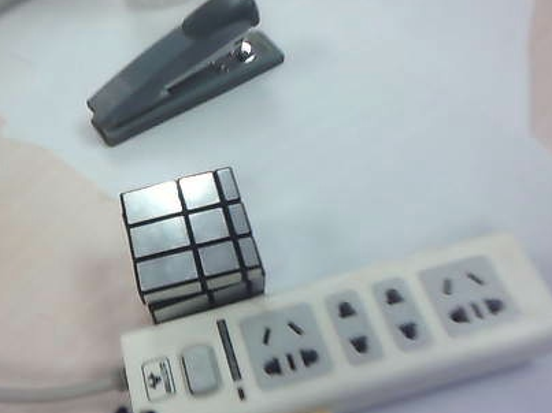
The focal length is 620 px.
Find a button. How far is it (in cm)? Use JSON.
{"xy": [199, 358], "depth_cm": 28.0}
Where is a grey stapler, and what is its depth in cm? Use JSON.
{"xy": [214, 51], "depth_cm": 38.8}
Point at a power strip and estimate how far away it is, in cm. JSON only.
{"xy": [347, 342], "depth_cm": 27.8}
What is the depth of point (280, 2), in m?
0.456
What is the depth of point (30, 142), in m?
0.403
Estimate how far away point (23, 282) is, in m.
0.348
